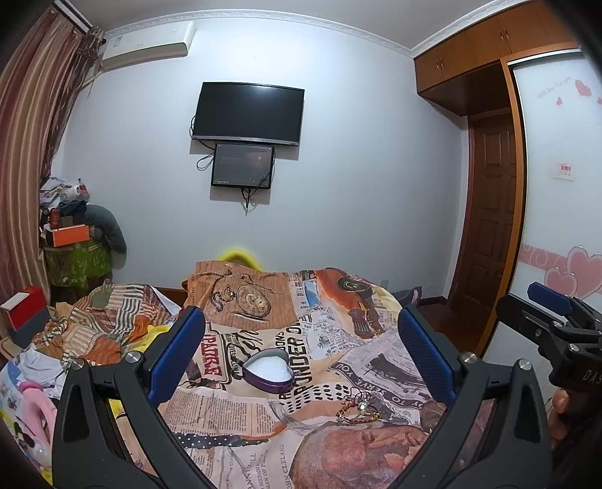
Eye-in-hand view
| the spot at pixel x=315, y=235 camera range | 170.0 cm |
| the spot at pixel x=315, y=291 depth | 95.6 cm |
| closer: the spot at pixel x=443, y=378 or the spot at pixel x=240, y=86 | the spot at pixel x=443, y=378 |
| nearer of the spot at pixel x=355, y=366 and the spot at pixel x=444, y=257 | the spot at pixel x=355, y=366 |
